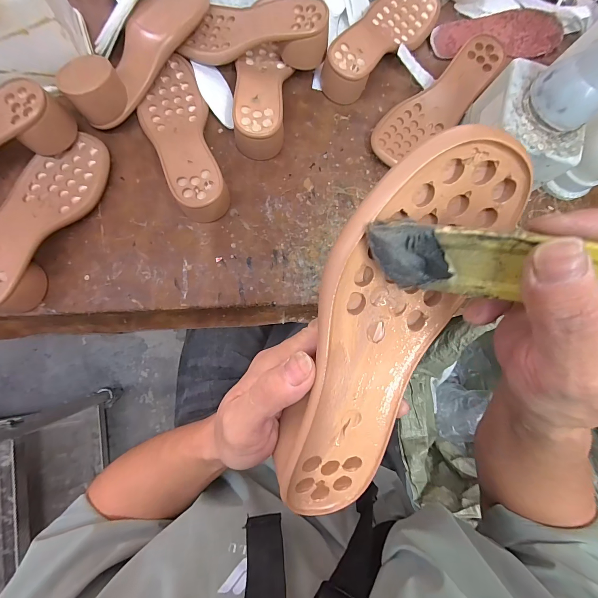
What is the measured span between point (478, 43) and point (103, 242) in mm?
576

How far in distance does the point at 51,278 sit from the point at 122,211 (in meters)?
0.116

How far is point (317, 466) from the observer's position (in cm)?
18.5

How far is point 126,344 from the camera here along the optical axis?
103.0 cm

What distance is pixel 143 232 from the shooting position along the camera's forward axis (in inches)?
15.46

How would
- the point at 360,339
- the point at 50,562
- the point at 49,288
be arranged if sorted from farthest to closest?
the point at 49,288 → the point at 50,562 → the point at 360,339

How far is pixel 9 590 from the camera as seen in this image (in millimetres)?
227

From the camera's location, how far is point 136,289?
1.262 feet

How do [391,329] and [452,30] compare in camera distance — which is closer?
[391,329]

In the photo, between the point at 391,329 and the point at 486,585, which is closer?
the point at 391,329

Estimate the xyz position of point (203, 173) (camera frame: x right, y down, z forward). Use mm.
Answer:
(-115, -151, 366)

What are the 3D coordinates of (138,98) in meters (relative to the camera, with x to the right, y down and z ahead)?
(-0.203, -0.255, 0.386)

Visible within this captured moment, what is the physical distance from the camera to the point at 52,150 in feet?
1.195

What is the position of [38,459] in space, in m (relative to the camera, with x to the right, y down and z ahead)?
(-0.676, 0.416, 0.811)

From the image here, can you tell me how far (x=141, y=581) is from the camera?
8.00 inches

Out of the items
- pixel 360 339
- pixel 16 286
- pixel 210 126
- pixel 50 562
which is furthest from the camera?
pixel 210 126

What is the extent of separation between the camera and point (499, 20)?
0.464 metres

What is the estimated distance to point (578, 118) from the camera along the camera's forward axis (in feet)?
1.035

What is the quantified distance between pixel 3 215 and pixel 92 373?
2.643 ft

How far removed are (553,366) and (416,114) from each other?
432 millimetres

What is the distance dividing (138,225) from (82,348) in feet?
2.743

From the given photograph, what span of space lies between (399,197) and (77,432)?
1.027 metres
